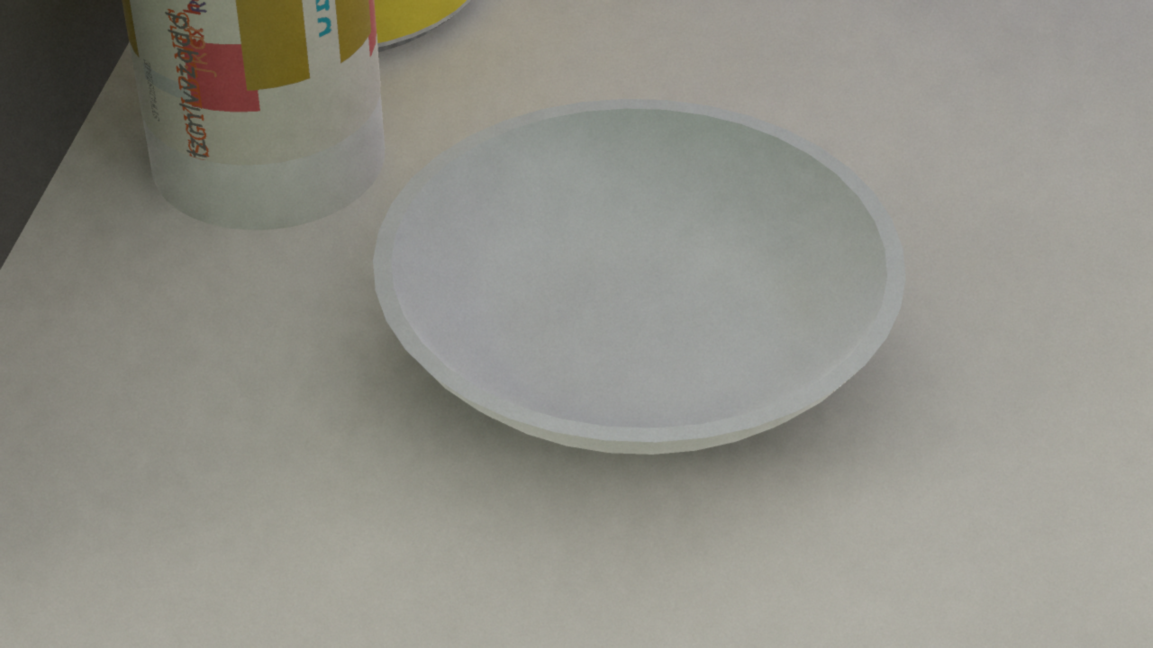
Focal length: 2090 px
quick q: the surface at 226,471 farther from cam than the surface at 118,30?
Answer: No.
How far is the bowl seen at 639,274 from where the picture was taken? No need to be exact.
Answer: 366 mm.
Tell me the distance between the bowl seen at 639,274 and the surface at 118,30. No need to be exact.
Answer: 127 mm.
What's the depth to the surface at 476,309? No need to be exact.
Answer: 357 mm.
